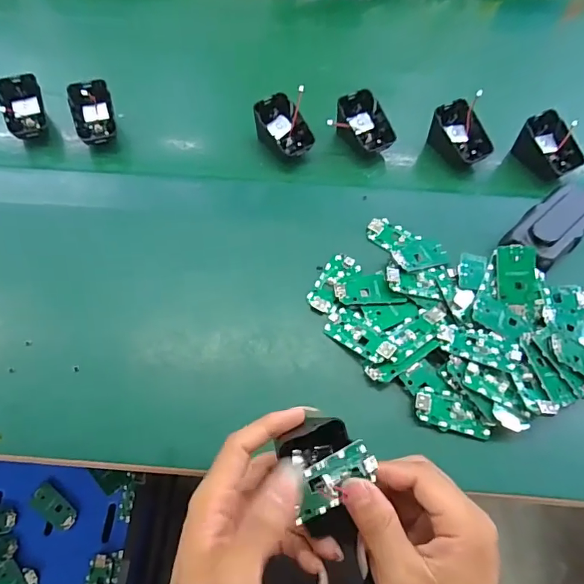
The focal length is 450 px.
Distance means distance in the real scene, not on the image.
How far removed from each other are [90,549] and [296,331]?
0.364 meters

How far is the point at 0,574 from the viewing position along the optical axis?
0.463 meters

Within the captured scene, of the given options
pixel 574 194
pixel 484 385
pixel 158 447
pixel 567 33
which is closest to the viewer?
pixel 158 447

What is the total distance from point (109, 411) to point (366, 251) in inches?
10.89

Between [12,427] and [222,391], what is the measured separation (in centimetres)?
17.3

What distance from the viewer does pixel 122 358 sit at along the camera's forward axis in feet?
1.252

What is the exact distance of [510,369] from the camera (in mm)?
372

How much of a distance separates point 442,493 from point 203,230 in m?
0.328

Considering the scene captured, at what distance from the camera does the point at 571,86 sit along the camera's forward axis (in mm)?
709

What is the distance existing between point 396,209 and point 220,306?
205 millimetres

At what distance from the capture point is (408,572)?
230mm

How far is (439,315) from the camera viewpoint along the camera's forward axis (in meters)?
0.409

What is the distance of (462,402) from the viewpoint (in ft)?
1.236

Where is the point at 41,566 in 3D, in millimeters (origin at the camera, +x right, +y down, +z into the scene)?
(-291, 319, 473)

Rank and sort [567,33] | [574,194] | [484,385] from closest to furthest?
[484,385], [574,194], [567,33]

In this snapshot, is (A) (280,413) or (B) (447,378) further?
(B) (447,378)

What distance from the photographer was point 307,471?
24.8 cm

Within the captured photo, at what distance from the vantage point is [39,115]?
1.704 feet

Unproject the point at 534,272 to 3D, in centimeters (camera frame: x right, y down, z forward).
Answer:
(21.6, -1.4, 42.9)

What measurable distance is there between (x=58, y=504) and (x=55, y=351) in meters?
0.254

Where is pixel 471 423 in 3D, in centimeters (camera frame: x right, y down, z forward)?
(14.4, 10.9, 36.9)

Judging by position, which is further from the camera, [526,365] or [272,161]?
[272,161]
